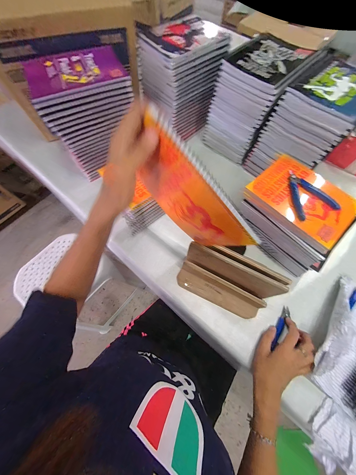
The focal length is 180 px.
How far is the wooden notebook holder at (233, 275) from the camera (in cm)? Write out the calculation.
Opposite edges: (190, 244), (287, 292)
Actual span ≈ 24.0 cm
Span in pixels = √((287 - 190)² + (292 - 244)²) = 108 px
Depth = focal length × actual span / span in pixels = 180 × 24.0 / 108 = 40.0 cm
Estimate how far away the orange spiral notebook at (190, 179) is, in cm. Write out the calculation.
Opposite edges: (148, 104), (258, 244)
Actual span ≈ 26.6 cm
Span in pixels = √((258 - 148)² + (244 - 104)²) = 178 px
Depth = focal length × actual span / span in pixels = 180 × 26.6 / 178 = 26.9 cm
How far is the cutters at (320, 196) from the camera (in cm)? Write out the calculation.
Opposite edges: (292, 206), (340, 206)
Actual span ≈ 10.4 cm
Span in pixels = 340 - 292 = 48 px
Depth = focal length × actual span / span in pixels = 180 × 10.4 / 48 = 39.0 cm
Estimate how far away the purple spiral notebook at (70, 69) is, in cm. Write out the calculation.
Opposite edges: (26, 81), (117, 59)
Actual span ≈ 20.3 cm
Span in pixels = √((117 - 26)² + (81 - 59)²) = 94 px
Depth = focal length × actual span / span in pixels = 180 × 20.3 / 94 = 38.9 cm
